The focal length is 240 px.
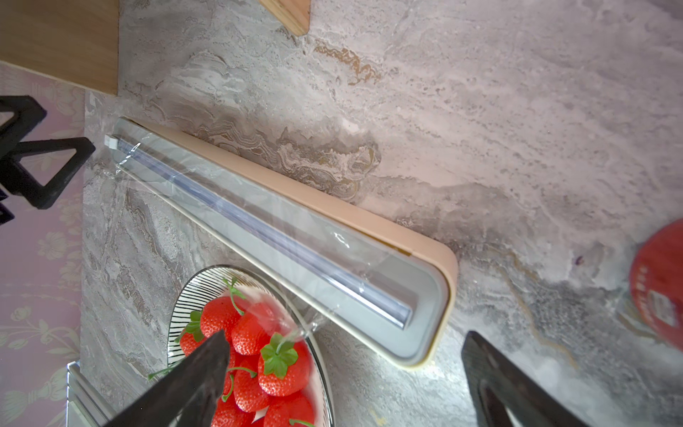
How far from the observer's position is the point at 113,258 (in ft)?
1.331

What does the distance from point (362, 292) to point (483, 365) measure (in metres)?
0.058

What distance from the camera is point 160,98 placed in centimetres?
33.0

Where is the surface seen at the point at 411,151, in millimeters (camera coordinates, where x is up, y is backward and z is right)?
(38, -172, 50)

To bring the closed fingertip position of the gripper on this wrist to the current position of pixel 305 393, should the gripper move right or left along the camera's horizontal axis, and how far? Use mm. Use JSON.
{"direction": "left", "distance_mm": 31}

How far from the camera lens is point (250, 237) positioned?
0.161 m

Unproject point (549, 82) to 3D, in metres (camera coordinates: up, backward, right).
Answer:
(0.067, -0.135, 0.118)

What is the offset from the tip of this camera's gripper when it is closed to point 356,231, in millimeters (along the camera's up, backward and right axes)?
(40, -31, 7)

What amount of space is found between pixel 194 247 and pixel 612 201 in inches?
14.58

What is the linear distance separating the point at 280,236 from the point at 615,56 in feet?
0.662

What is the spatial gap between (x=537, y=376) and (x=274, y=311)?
18.9 centimetres

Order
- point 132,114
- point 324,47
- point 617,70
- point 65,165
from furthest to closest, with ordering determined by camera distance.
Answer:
point 132,114
point 65,165
point 324,47
point 617,70

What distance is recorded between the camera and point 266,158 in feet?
0.779

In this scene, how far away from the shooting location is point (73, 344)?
0.518 meters

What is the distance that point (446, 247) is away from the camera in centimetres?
15.3

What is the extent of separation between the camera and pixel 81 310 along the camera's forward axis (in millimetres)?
474

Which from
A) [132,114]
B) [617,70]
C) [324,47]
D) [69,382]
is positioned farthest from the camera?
[69,382]

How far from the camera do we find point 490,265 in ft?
0.490

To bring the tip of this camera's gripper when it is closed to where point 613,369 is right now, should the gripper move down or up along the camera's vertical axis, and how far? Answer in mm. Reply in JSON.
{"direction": "down", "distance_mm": 27}

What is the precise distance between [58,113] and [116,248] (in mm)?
305

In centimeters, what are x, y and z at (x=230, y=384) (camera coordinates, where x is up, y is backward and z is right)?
(-14.5, -21.2, -9.9)

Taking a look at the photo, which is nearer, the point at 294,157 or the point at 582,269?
the point at 582,269

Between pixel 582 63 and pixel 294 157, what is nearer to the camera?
pixel 582 63

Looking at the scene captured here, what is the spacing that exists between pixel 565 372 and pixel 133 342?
20.51 inches

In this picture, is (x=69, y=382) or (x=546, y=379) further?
(x=69, y=382)

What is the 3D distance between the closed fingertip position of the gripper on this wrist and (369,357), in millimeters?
111

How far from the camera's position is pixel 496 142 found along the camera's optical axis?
0.147m
